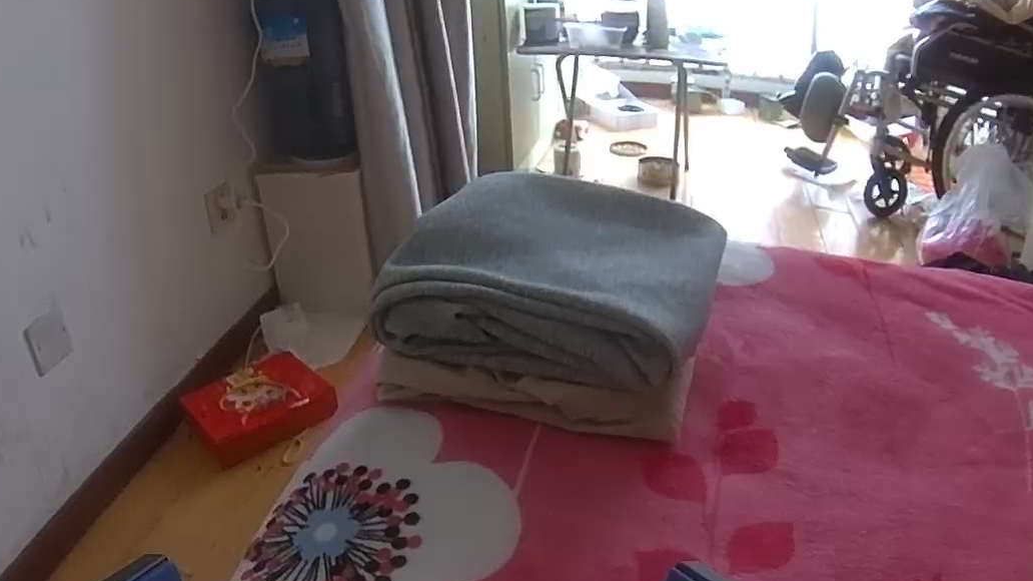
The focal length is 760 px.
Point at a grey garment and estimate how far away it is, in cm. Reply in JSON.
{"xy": [560, 278], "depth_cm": 57.1}
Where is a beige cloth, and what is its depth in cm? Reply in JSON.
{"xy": [644, 414], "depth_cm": 54.5}
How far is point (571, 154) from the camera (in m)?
2.396
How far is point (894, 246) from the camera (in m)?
1.860
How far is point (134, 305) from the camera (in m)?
1.375
